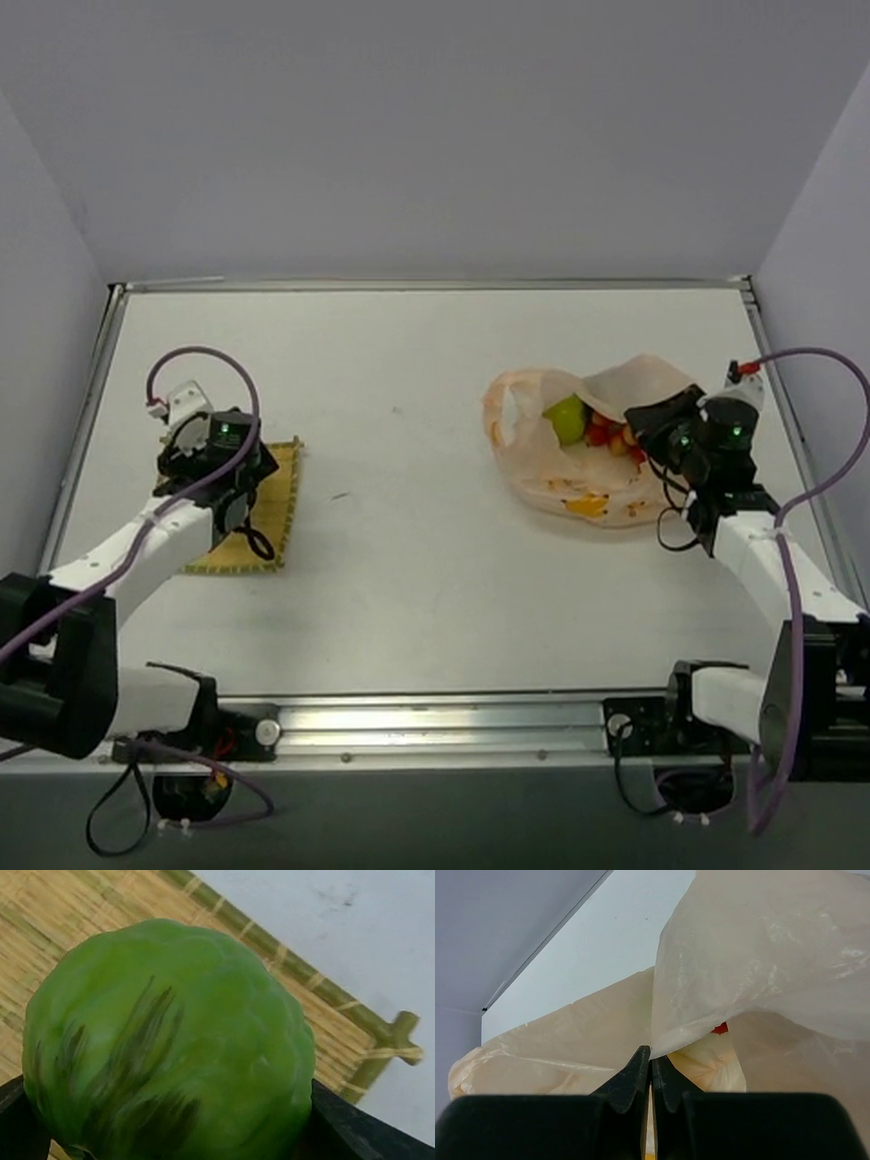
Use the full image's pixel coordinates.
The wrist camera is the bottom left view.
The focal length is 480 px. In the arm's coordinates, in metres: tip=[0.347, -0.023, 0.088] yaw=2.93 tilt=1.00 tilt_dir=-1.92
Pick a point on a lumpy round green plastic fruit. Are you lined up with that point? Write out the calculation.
Lumpy round green plastic fruit: at (169, 1079)
Where the gripper would land, going straight down: (171, 1079)
Error right in the picture ~ -0.010 m
Error up in the picture ~ 0.000 m
Picture right, in the arm's axes = (cos(yaw), sin(yaw)) = (cos(2.93), sin(2.93)) = (-0.978, 0.210)
Picture up, in the arm's axes = (-sin(yaw), cos(yaw)) = (-0.210, -0.978)
Move = error right * picture right + error up * picture up = -0.010 * (-0.978, 0.210) + 0.000 * (-0.210, -0.978) = (0.010, -0.002) m
Target = tip + move = (0.347, -0.023) + (0.010, -0.002) = (0.357, -0.025) m
Distance to move = sqrt(0.010**2 + (-0.002)**2) = 0.010 m
Lined up (within 0.02 m)? 0.010 < 0.02, so yes
